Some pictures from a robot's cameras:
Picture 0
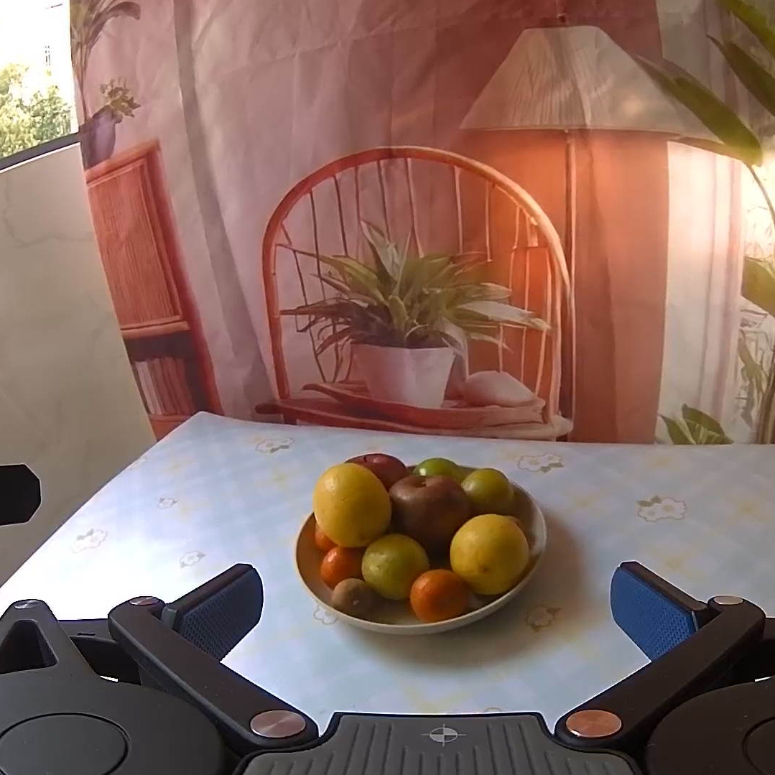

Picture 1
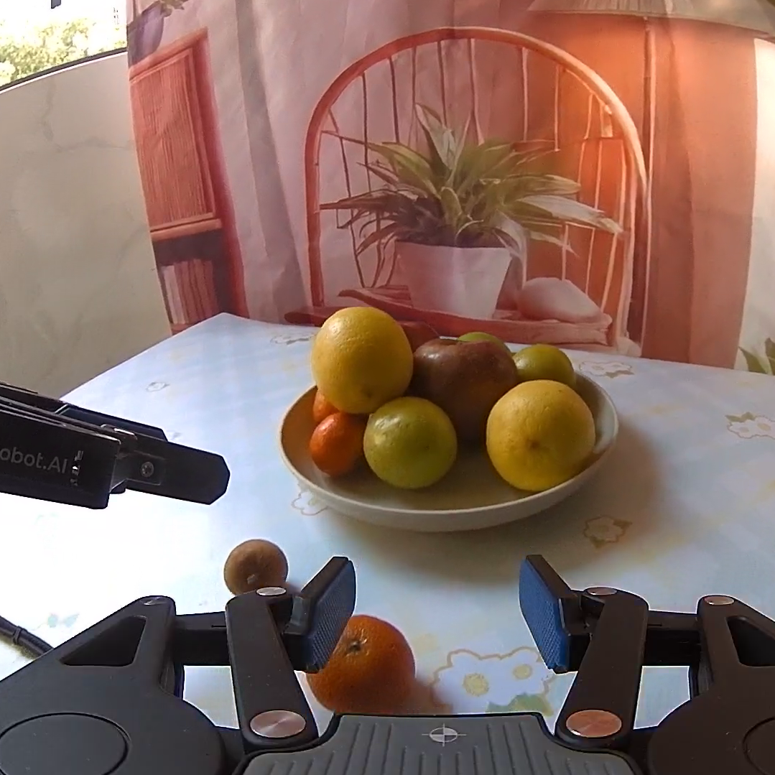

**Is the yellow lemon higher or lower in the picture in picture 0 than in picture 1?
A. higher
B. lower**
B

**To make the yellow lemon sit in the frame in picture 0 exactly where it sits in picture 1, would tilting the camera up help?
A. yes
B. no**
B

